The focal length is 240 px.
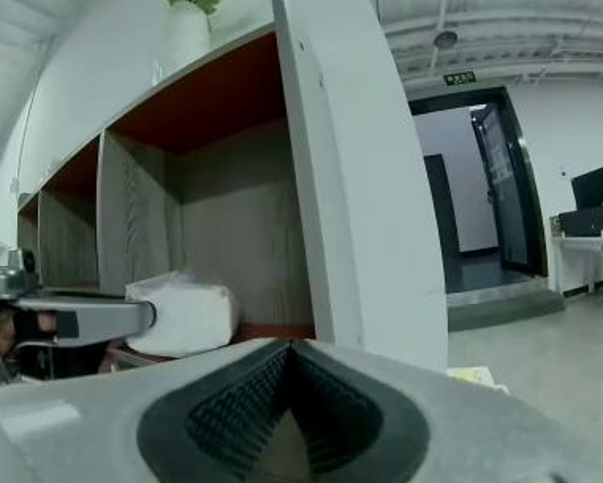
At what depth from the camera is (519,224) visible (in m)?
2.377

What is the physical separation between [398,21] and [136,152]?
2240 mm

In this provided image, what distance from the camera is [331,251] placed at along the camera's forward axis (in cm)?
15.3

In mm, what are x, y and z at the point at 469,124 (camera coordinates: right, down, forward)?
(2589, -1764, 2983)

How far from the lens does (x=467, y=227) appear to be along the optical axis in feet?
10.268

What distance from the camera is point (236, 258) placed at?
30.7 cm

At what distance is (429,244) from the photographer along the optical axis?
233 mm

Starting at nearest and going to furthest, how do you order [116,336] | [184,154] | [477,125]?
[116,336] < [184,154] < [477,125]

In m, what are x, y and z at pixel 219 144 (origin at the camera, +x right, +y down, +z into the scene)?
(-0.118, -0.137, 0.315)

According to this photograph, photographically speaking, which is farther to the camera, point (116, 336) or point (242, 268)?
point (242, 268)

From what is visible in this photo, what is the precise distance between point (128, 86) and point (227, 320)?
574mm

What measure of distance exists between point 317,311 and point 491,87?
12.008 feet

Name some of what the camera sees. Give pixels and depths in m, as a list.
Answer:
- green sign [459, 78]: 1.742 m

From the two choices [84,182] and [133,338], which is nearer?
[133,338]

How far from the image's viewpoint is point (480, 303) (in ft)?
7.715

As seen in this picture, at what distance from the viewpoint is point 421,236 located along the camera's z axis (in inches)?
9.24

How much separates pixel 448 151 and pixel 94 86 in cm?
399.0

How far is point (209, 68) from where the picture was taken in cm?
17.6
